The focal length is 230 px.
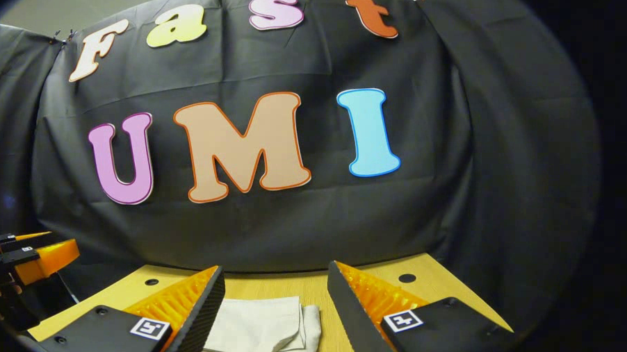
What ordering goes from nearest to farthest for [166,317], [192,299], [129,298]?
[166,317]
[192,299]
[129,298]

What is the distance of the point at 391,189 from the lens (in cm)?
58.9

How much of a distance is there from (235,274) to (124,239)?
1.243 feet

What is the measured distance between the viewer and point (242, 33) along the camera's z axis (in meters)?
0.49

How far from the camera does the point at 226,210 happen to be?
0.53 m

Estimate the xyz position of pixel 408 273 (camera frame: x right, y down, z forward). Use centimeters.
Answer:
(31.3, 33.9, 59.7)

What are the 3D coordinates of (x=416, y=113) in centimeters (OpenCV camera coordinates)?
(31.7, -20.6, 59.5)

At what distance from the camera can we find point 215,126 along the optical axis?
0.49 metres

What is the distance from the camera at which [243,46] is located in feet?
1.64

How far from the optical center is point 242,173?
0.52m

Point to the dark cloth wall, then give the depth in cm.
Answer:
(256, 232), 56.3 cm

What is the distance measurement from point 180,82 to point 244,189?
37.4 cm

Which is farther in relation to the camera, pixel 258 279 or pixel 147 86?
pixel 258 279

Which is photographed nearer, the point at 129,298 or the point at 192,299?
the point at 192,299

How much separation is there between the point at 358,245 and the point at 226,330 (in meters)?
0.44

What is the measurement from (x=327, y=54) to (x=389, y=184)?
1.447ft

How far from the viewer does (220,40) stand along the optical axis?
483 millimetres

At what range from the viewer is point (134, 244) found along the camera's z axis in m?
0.47

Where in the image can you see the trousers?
[263, 330]
